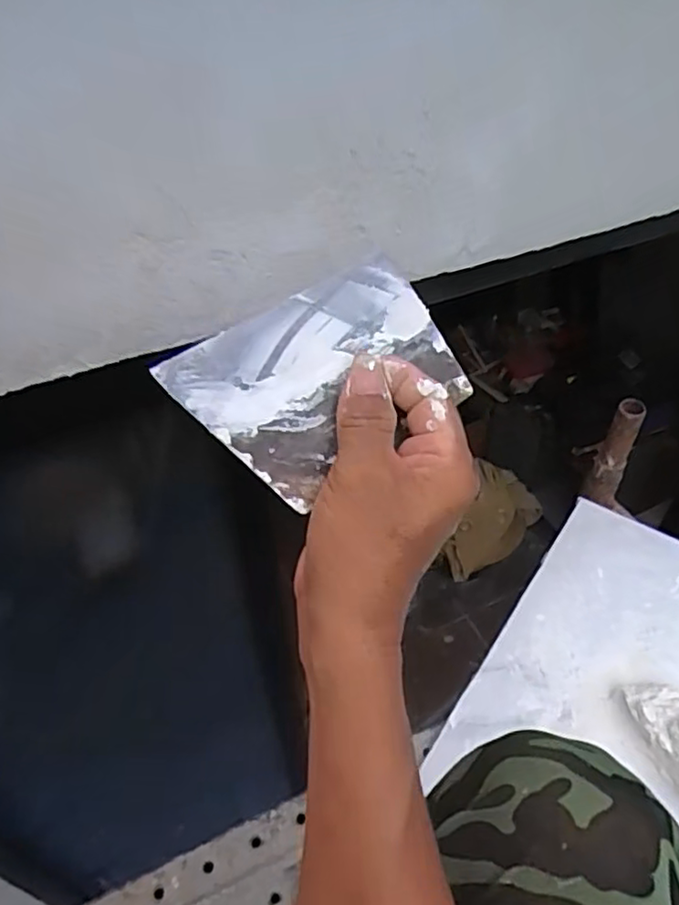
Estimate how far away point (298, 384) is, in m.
0.309
